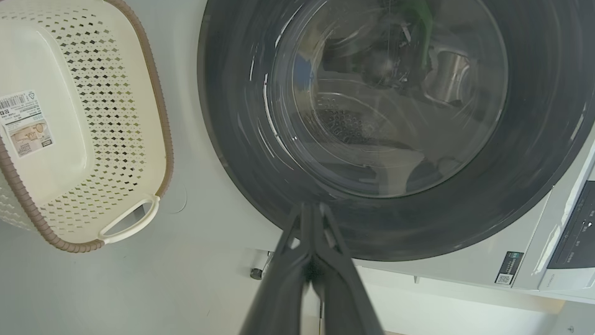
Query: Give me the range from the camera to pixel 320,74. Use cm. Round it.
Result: It's about 44 cm away.
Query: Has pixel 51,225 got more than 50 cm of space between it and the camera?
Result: no
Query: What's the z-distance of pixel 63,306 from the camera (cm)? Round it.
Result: It's 51 cm away.
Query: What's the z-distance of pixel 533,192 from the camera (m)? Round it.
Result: It's about 0.37 m away.
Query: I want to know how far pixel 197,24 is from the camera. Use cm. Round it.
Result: Looks like 41 cm.
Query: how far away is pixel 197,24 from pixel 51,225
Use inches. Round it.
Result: Looks like 13 in.
